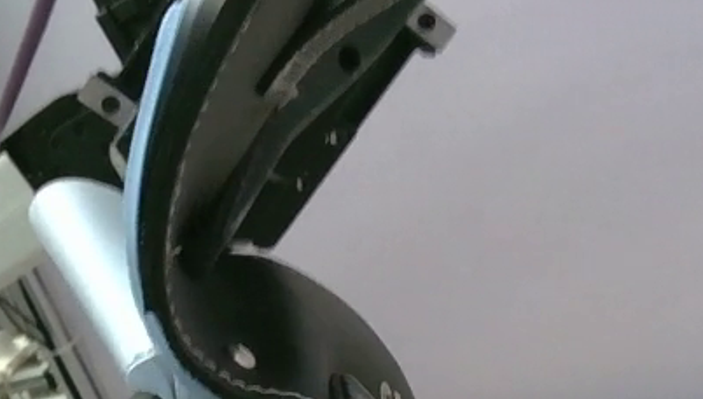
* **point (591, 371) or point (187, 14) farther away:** Point (591, 371).
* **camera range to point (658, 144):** 63 cm.
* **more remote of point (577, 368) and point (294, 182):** Point (577, 368).
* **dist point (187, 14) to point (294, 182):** 12 cm.
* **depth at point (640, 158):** 64 cm.
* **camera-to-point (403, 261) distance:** 70 cm.
